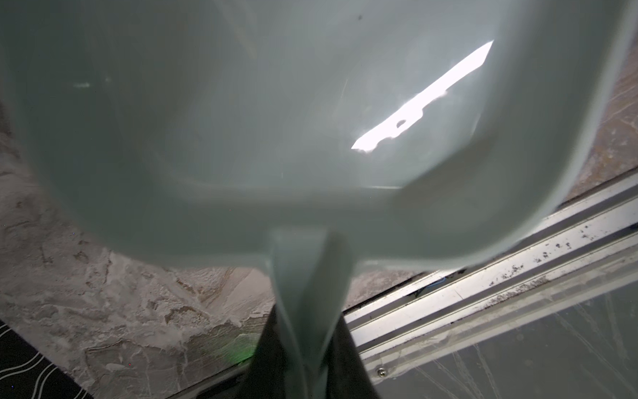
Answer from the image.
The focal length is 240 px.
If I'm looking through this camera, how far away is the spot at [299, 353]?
2.9 in
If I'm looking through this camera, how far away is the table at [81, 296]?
10.6 in
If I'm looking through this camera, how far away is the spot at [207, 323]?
10.7 in
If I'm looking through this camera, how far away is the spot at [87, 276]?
10.2 in
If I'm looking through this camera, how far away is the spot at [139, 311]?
10.7 in
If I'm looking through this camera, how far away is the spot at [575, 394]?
10.4 in
